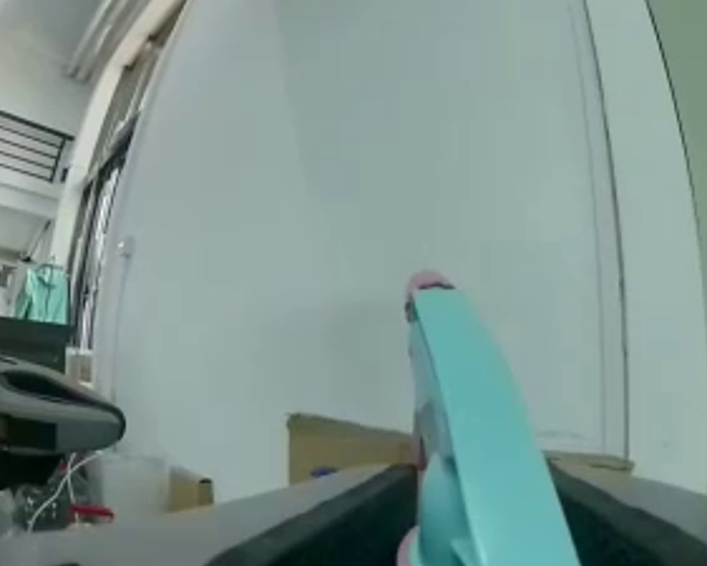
(1) Would the spot at pixel <361, 149> be farther from the viewpoint than the spot at pixel <605, 44>?
Solution: Yes
(2) Using depth, how far is the spot at pixel <605, 44> from the spot at pixel <283, 330>? No need to be exact.
Solution: 0.83 m
(3) Range to the spot at pixel <514, 51>? No need to be exact.
Solution: 0.57 m
(4) Depth to the spot at pixel <678, 184>, please. No need to be exact.
Solution: 0.35 m
(5) How much larger is the depth of the spot at pixel <149, 378> than that of the spot at pixel <283, 330>? No need to be exact.
Solution: 0.53 m
